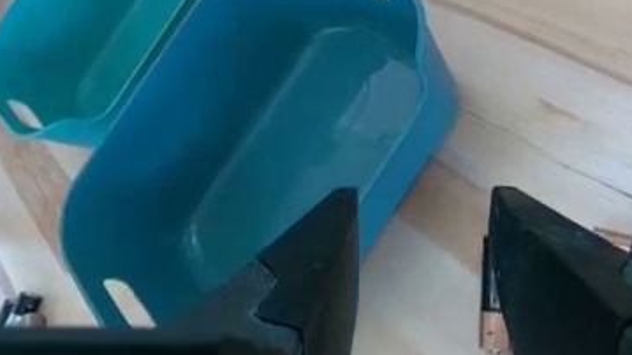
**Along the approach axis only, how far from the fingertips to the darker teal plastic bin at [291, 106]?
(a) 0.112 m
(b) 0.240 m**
(b) 0.240 m

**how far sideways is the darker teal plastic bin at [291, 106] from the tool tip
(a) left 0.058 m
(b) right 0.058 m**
(a) left 0.058 m

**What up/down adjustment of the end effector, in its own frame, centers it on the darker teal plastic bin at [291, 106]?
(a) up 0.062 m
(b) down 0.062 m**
(b) down 0.062 m

